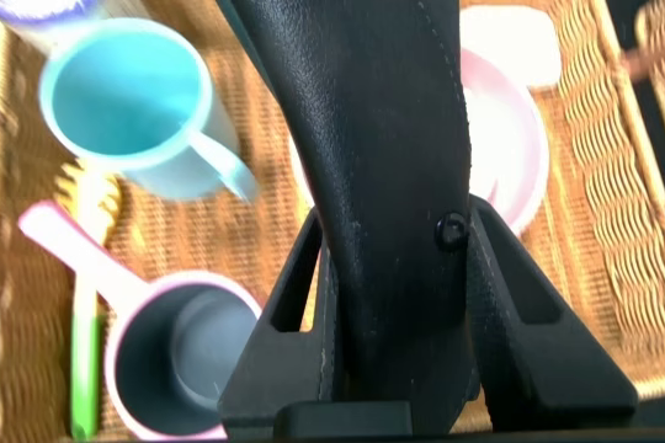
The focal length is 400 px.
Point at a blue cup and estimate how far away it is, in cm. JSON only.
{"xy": [127, 105], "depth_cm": 24.8}
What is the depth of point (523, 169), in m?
0.23
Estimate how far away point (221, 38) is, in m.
0.31
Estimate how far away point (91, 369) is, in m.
0.25
